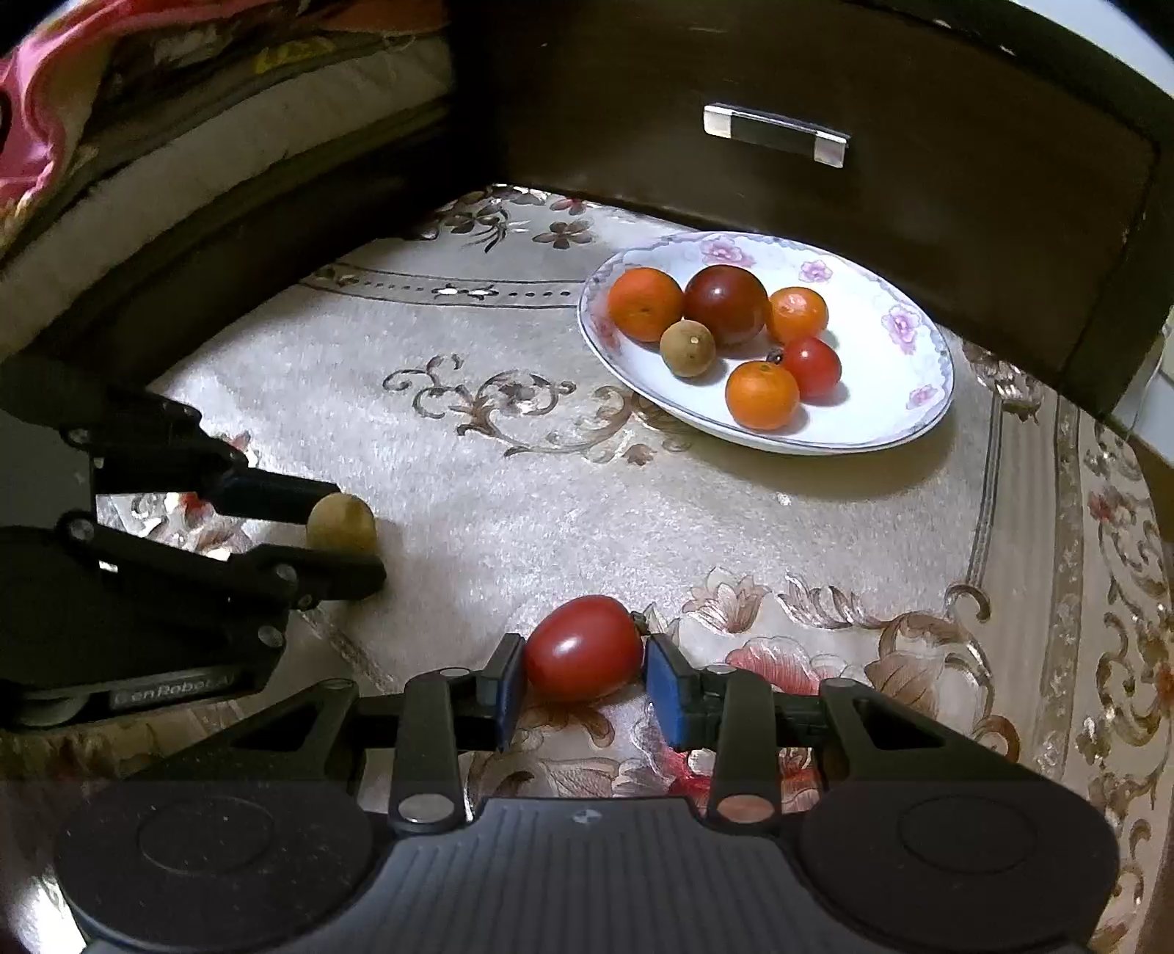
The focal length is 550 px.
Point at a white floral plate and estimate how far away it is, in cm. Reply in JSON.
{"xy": [894, 389], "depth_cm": 22.2}
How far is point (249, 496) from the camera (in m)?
0.16
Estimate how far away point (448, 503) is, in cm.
20.5
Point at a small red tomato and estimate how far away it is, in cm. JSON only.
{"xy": [585, 650], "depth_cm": 12.9}
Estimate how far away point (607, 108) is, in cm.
30.1
